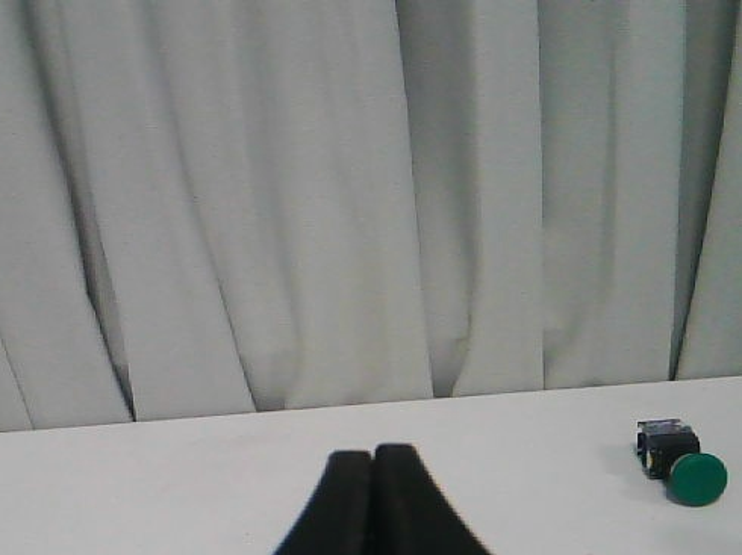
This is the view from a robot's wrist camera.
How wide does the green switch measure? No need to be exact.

4 cm

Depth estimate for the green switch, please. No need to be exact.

50 cm

